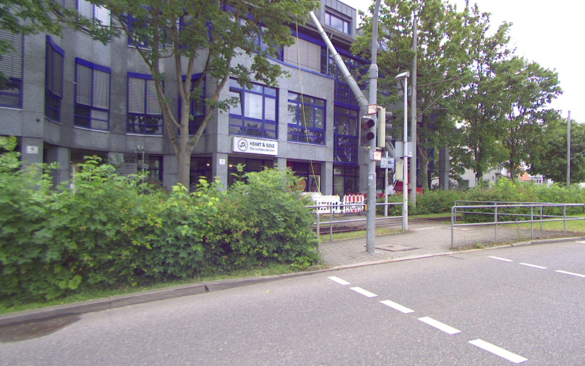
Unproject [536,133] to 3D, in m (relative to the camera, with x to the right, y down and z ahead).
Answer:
(23.14, -4.56, 34.15)

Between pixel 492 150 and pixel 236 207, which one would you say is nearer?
pixel 236 207

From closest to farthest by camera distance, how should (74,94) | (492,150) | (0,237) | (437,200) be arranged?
(0,237), (74,94), (437,200), (492,150)

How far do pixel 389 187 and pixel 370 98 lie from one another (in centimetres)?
1689

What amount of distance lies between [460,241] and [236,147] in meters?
11.9

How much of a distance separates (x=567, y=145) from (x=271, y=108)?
4006 cm

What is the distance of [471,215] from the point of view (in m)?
14.7

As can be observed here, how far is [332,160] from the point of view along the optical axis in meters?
24.2

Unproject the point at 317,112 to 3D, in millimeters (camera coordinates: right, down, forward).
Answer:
(1627, -4331, 23420)

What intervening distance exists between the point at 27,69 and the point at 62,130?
11.6 ft

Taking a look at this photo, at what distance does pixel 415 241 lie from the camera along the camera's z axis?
9.91 meters

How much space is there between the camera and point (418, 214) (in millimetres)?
20125

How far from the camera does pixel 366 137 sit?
26.1 feet

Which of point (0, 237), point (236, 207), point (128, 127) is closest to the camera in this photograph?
point (0, 237)

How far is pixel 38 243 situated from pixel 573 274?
8295 millimetres

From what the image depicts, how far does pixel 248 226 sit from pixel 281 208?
0.99 m

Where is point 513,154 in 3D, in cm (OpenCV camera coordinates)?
(1974, -240, 3215)

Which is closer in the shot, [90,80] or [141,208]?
[141,208]

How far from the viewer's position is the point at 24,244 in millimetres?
4518

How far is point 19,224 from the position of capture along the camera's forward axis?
15.1 ft

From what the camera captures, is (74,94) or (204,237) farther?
(74,94)

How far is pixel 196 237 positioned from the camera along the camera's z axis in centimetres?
563

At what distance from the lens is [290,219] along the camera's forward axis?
6662mm
